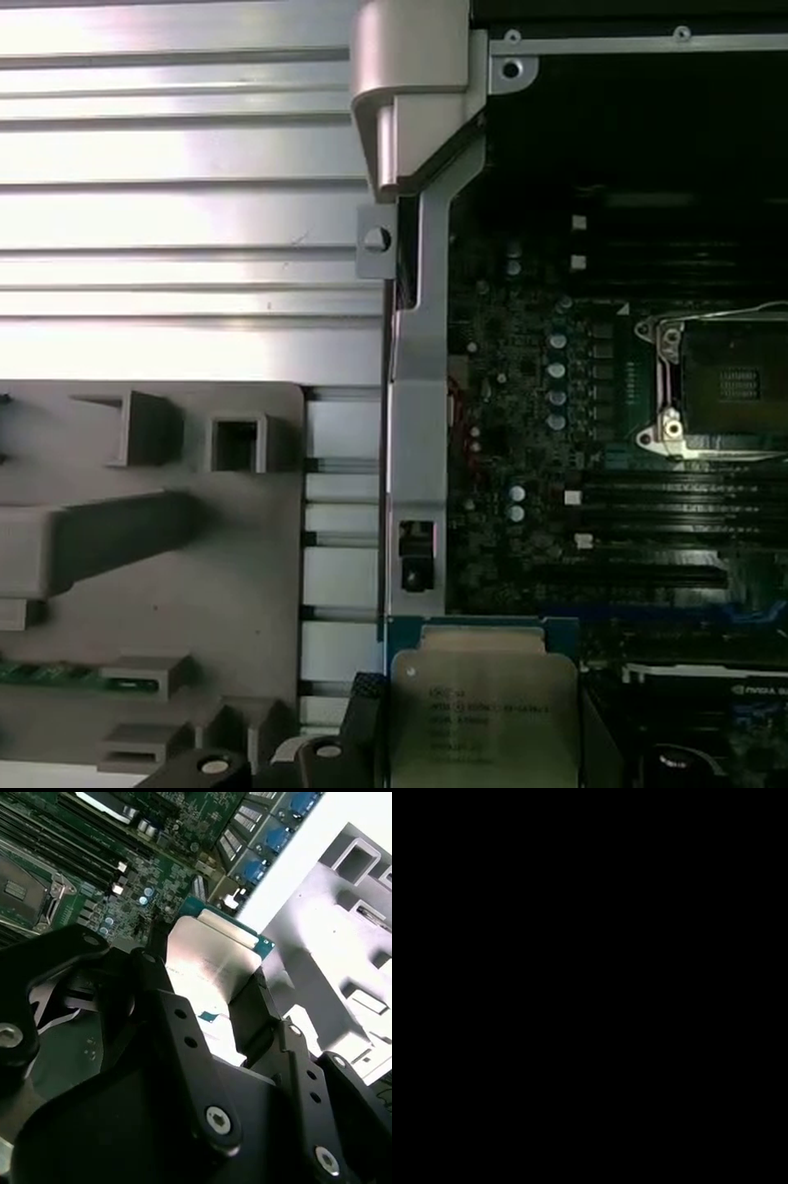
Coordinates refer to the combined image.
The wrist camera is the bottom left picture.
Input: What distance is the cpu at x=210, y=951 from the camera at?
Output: 14.5 cm.
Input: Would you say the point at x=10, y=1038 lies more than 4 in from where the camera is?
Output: No.
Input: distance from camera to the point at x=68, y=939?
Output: 10.1 cm.
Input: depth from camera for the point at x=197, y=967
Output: 14.6 cm.
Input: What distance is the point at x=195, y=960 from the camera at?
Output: 14.5 cm.
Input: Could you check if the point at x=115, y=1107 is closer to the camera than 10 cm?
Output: Yes.
